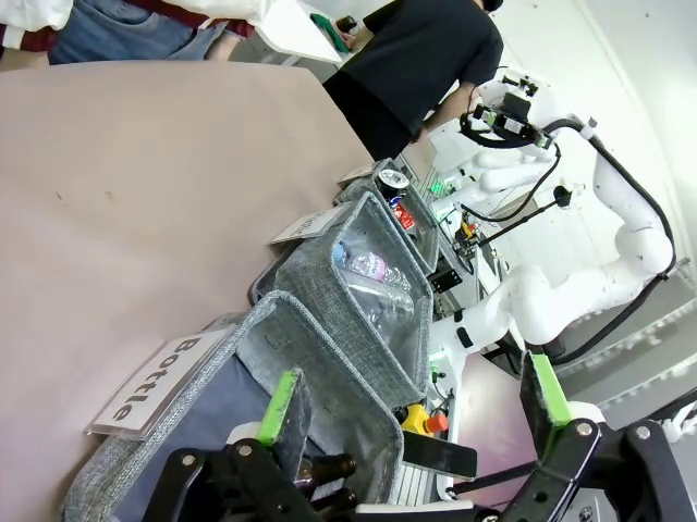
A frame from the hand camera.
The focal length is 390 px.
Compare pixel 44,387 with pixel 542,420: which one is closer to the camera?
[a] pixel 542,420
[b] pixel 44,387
[a]

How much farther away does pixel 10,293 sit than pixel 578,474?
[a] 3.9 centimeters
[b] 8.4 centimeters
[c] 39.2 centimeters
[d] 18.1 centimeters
[d]

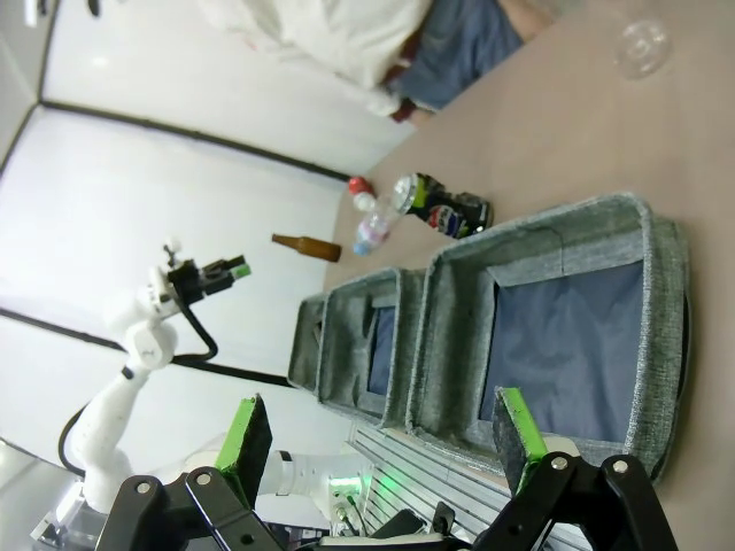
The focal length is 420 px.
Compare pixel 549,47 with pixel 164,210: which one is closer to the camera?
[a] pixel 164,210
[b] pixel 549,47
[b]

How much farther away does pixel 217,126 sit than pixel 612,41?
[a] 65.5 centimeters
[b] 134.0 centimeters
[b]

